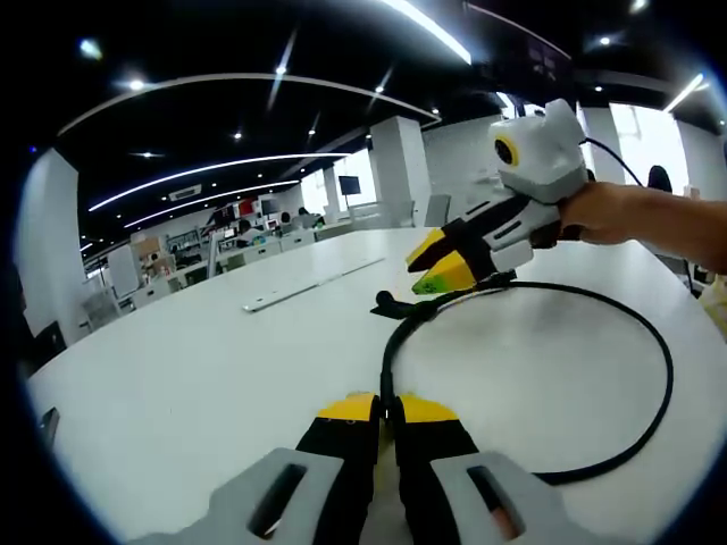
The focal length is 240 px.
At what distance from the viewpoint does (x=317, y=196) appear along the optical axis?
18.782 feet

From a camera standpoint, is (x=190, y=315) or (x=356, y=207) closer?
(x=190, y=315)

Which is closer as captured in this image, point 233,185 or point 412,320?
point 412,320

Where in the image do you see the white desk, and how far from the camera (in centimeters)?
(205, 352), 21.2 centimeters

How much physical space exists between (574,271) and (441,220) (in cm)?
206.3

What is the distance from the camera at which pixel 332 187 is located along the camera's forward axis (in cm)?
556.5

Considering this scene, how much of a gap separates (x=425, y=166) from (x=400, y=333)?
4235 mm

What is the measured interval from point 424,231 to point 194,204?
6798 millimetres

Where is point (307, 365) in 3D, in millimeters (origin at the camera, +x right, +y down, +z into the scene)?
(-61, 69, 180)

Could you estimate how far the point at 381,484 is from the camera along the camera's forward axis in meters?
0.078

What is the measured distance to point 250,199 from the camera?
552.9 centimetres

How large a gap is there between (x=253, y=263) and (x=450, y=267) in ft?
2.650

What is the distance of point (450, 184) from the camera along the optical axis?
4.438m

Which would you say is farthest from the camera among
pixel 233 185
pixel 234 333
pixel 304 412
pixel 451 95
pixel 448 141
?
pixel 233 185

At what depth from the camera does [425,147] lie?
456.6 centimetres

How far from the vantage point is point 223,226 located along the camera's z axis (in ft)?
12.562

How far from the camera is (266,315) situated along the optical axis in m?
0.299

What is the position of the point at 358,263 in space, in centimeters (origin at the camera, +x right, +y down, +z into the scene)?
(-5.0, -3.4, 49.2)
